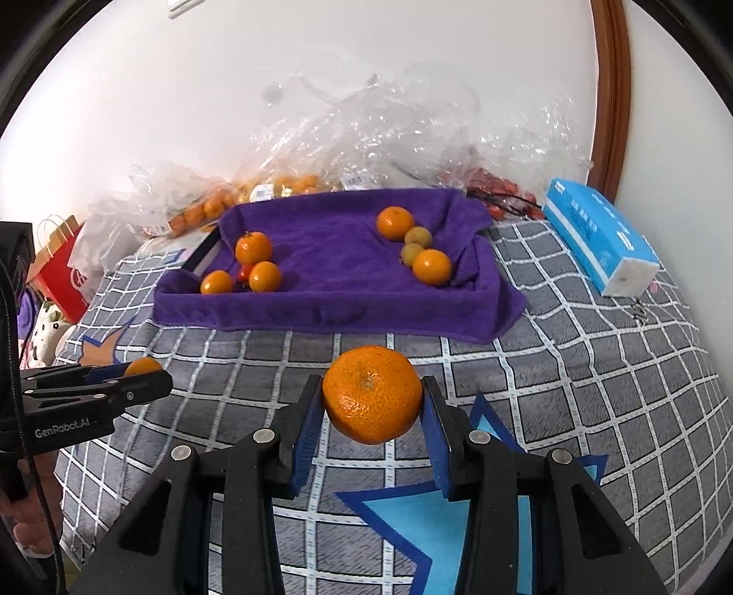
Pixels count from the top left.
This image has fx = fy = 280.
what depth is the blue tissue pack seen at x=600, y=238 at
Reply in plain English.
The picture puts the blue tissue pack seen at x=600, y=238 at a depth of 20.8 cm.
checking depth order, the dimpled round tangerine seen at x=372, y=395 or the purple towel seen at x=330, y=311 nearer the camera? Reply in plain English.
Of the dimpled round tangerine seen at x=372, y=395 and the purple towel seen at x=330, y=311, the lower depth value goes to the dimpled round tangerine.
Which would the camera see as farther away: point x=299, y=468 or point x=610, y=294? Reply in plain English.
Given point x=299, y=468 and point x=610, y=294, the farther one from the lens is point x=610, y=294.
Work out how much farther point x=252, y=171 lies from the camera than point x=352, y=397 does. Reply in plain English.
The depth of point x=252, y=171 exceeds that of point x=352, y=397 by 31.2 cm.
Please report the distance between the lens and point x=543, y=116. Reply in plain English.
The depth of point x=543, y=116 is 30.3 cm.
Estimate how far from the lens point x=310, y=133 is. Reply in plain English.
In camera coordinates, point x=310, y=133 has a depth of 37.9 cm.
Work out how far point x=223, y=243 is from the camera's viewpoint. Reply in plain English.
The range from the camera to point x=223, y=243 is 34.3 cm.
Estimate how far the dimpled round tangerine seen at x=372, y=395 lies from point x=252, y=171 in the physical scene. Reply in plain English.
The distance separating point x=252, y=171 and the dimpled round tangerine seen at x=372, y=395 is roughly 46.2 cm.
